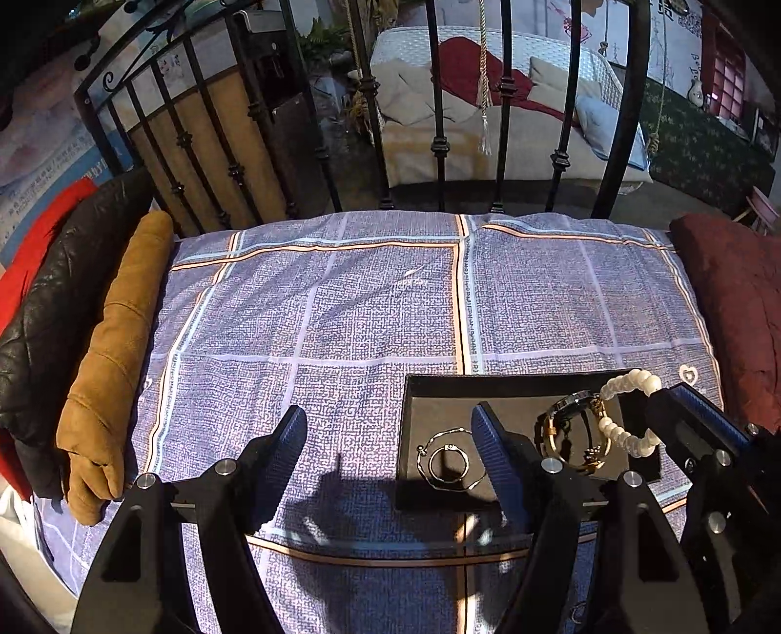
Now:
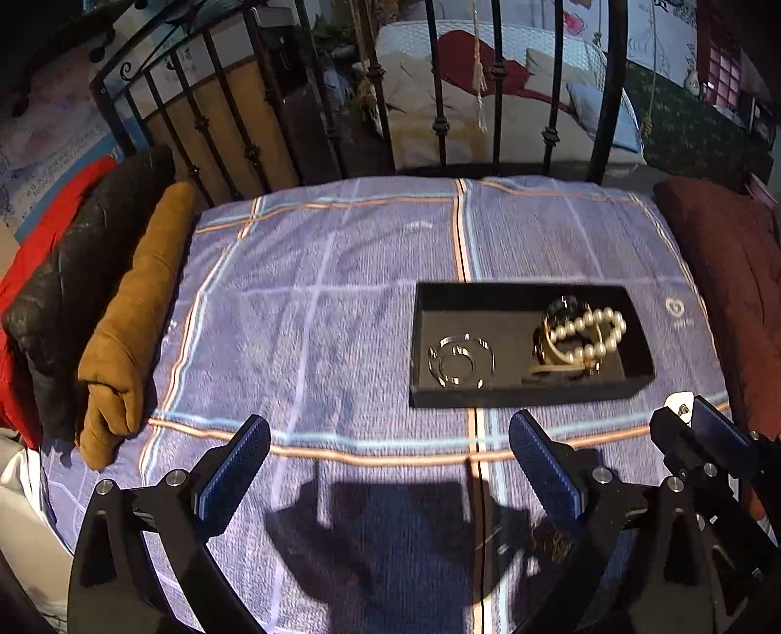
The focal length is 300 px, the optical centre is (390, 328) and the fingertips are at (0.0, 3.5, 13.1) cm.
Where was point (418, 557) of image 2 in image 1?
out of view
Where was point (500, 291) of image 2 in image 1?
[502, 382]
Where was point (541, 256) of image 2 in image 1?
[550, 321]
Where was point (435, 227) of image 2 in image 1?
[430, 283]
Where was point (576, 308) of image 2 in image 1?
[585, 402]
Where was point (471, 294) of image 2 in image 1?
[469, 385]
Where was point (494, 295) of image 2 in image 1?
[496, 386]
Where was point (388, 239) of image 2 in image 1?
[376, 299]
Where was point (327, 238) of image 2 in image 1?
[308, 294]
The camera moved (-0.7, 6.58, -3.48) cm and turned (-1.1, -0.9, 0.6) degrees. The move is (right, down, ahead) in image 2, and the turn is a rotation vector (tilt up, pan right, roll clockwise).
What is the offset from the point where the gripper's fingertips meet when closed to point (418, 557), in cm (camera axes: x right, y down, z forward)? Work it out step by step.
Match in image 1: out of view, so can't triangulate
Depth ≈ 15.5 cm
Right of the camera ≈ 1.9 cm
Down from the camera ≈ 15.1 cm
Offset = (right, down, depth) - fingertips = (1.9, 15.1, 15.5) - (0.0, 3.5, 13.1) = (1.9, 11.6, 2.4) cm
Between the fingers? no
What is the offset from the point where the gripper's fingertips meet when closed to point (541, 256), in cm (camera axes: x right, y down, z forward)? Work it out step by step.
Match in image 1: (550, 321)
Lens distortion: too large to triangulate
Depth ≈ 29.0 cm
Right of the camera ≈ 16.4 cm
Down from the camera ≈ -7.9 cm
Offset = (right, down, depth) - fingertips = (16.4, -7.9, 29.0) - (0.0, 3.5, 13.1) = (16.4, -11.4, 15.9) cm
Between the fingers? no
